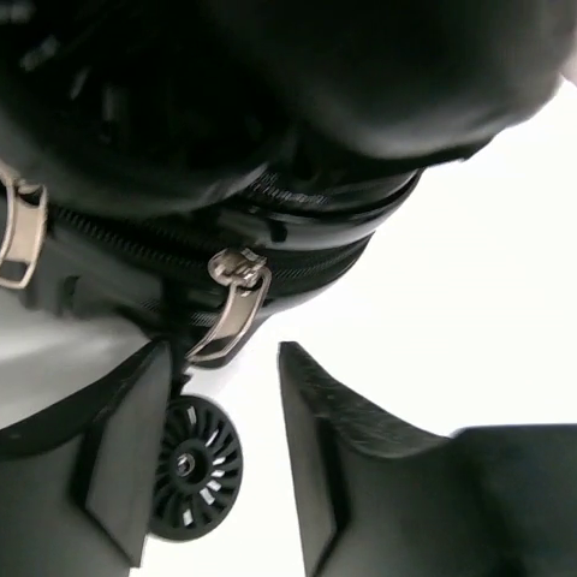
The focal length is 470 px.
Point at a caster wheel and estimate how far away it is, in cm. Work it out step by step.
Position in the image: (201, 457)
Endpoints: (189, 540), (210, 402)
Apparent span = √((210 - 189)² + (540 - 402)²) = 140 px
Real span ≈ 5.6 cm
Distance from the camera = focal length · real span / apparent span = 470 · 5.6 / 140 = 18.8 cm
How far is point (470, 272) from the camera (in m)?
0.334
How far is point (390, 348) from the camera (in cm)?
27.9
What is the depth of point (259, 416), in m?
0.232
